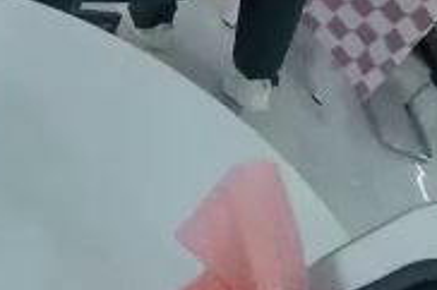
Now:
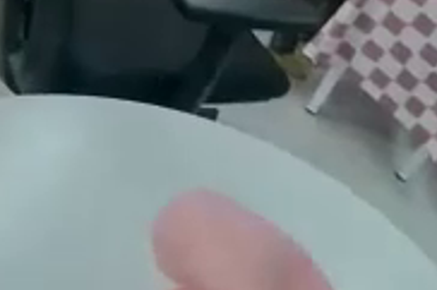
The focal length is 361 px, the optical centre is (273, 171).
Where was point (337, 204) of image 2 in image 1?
[191, 120]
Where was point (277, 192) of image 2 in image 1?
[101, 100]
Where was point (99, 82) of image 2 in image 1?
out of view
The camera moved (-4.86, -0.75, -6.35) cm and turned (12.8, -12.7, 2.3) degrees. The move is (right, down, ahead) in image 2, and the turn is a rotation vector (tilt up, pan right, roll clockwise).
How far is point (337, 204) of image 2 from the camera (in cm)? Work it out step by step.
In image 1: (191, 120)
Lens distortion: small
Without the rotation = (191, 120) rotated by (-12.8, 12.7, -2.3) degrees = (273, 203)
Parallax in x = 273 - 337 = -64 px
Pixels from centre = 273 - 273 = 0 px
Depth = (focal length * move right - pixels from centre * move ahead) / parallax = (361 * (-4.86) - 0 * (-6.35)) / (-64) = (-1754.46 - 0) / (-64) = -1754.46 / (-64) = 27.4 cm
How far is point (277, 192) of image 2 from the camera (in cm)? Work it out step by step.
In image 1: (101, 100)
Lens distortion: too large to triangulate
Estimated depth: about 24.7 cm
